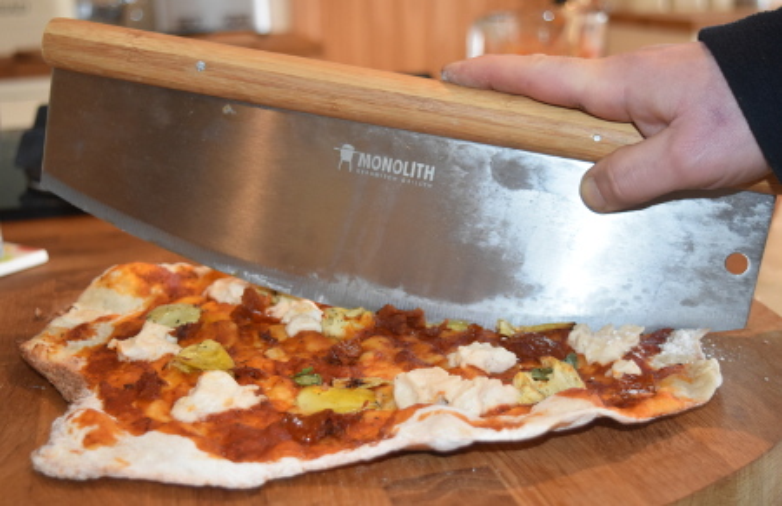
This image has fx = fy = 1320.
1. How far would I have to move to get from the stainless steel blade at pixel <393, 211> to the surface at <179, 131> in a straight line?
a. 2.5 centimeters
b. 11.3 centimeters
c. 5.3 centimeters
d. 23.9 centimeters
b.
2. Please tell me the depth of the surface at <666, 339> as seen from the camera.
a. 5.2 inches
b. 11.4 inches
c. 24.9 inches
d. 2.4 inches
c.
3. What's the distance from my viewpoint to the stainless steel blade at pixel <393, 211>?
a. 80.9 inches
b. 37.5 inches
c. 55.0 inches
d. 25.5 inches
d.
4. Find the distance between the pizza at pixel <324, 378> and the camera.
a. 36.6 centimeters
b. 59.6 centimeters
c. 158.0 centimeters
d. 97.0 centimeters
b.
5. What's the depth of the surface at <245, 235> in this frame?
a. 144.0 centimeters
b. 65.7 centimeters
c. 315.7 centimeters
b.
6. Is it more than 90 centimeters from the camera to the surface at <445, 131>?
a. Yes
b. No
b.
